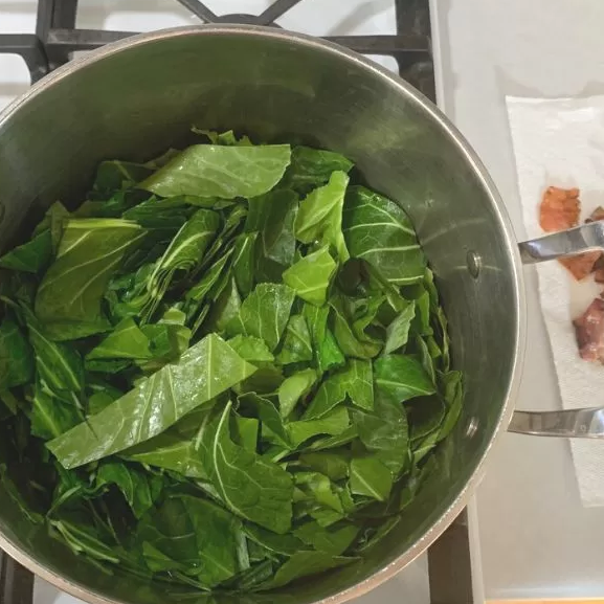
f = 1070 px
<question>distance camera the wilted greens at pixel <222, 365>
(Unit: metres)</question>
<answer>around 0.53 m</answer>
<question>What distance separates the point at <233, 213> from the camera in metres?</question>
<answer>around 0.58 m</answer>
<question>What's the spatial distance between the crispy bacon piece at pixel <594, 332> and the wilted greens at pixel <222, 365> in metres?</question>
<answer>around 0.25 m</answer>
<question>depth check: the crispy bacon piece at pixel <594, 332> vs the green leaf at pixel <154, 403>, which is farther</question>
<answer>the crispy bacon piece</answer>
<question>Quick one: depth of the point at <463, 403> in metres?</question>
<answer>around 0.55 m</answer>
<question>Distance of the green leaf at pixel <154, 403> relative to the point at <246, 38> in metres?</question>
<answer>around 0.18 m</answer>
<question>For this image, is the point at <246, 38> less than 0.8 m away from the camera? Reply YES or NO.</question>
<answer>YES</answer>
